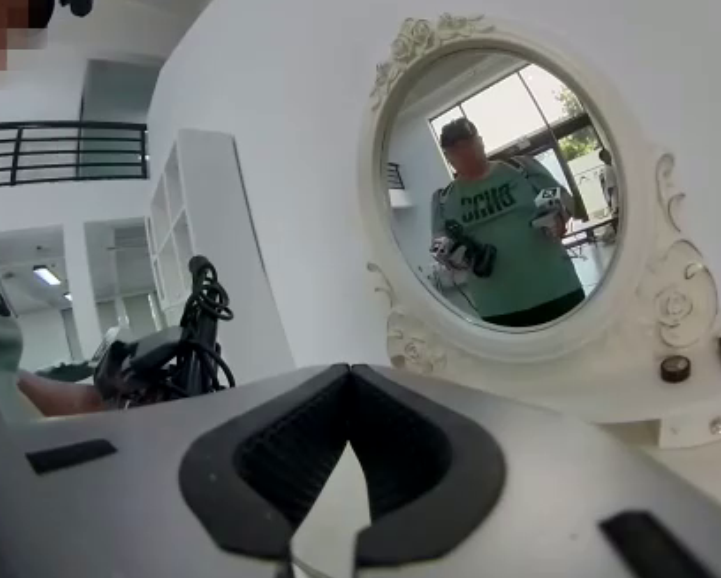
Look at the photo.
1. Estimate how far pixel <214, 260> lies from the dryer at <179, 345> in the physical scene.
72.4 cm
2. In this picture, how far from the camera is the dryer at <179, 345>?
24.4 cm
3. What is the direct line distance between pixel <458, 368> and pixel <159, 260>?
149.1 cm
4. How far away from the viewer does pixel <324, 149> sit?
65.3 cm
